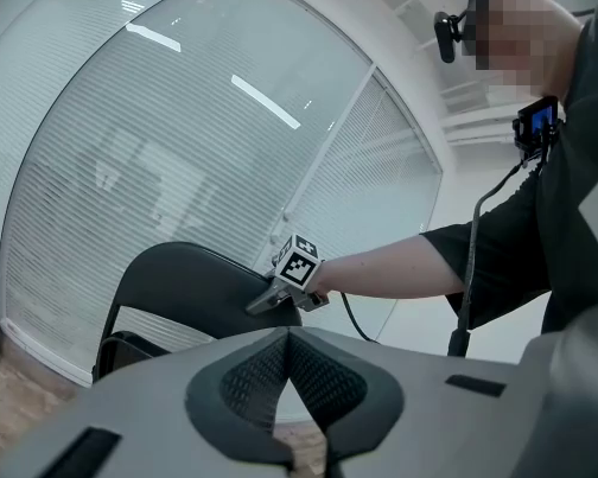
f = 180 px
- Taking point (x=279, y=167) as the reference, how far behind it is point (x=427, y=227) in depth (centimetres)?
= 54.9
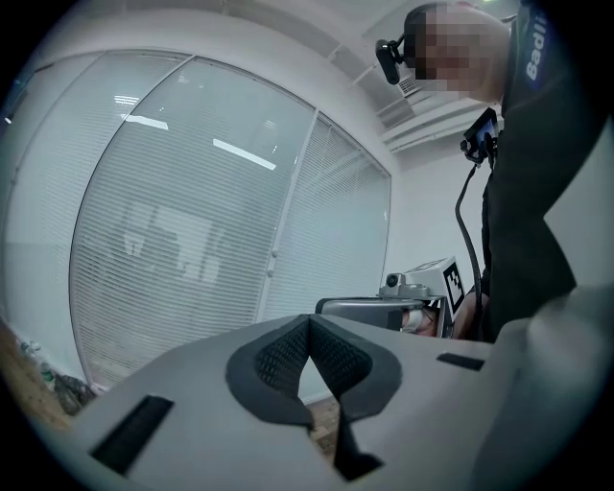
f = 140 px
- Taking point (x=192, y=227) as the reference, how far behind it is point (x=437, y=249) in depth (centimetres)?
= 55.4
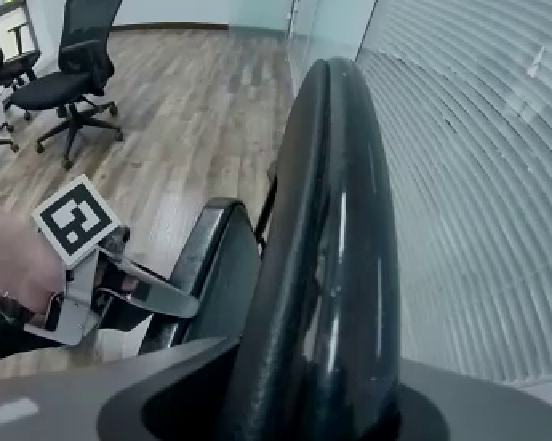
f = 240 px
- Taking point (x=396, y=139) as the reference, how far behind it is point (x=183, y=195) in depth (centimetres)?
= 68.1
